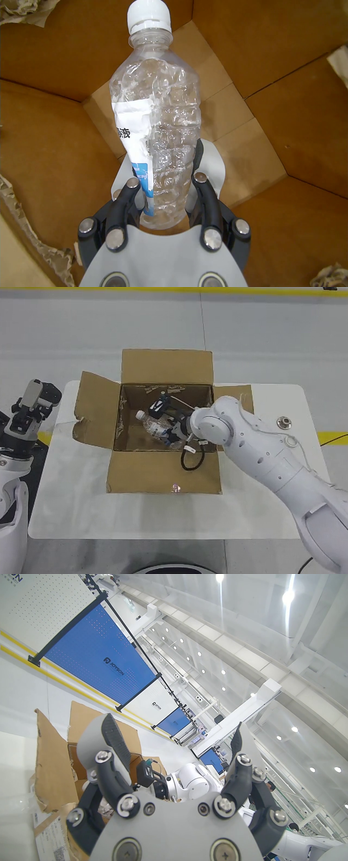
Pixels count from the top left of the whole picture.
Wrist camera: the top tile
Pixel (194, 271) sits 52mm from the camera.
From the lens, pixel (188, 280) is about 50mm away.
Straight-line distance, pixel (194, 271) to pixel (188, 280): 4mm.
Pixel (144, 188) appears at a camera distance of 90mm.
